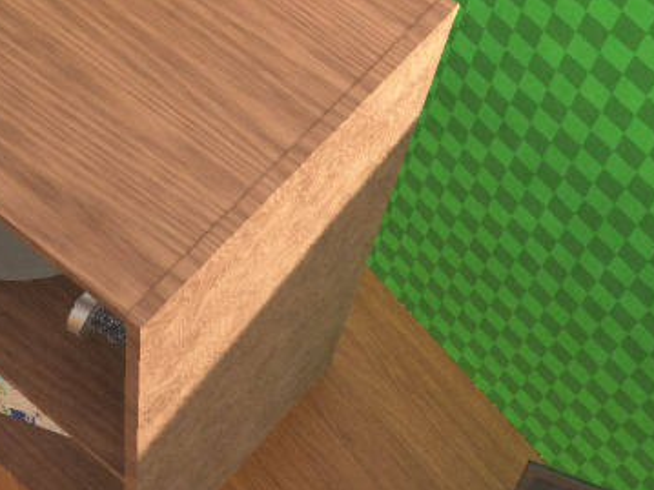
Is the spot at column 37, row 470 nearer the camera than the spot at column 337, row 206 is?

nope

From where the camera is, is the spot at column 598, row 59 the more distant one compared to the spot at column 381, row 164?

yep

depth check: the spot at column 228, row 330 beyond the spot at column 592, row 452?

nope

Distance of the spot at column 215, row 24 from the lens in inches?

Somewhere near 31.8 inches.

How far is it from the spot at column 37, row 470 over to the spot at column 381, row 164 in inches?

I get 20.3 inches.

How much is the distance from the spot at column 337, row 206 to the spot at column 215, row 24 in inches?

It comes to 6.8 inches.

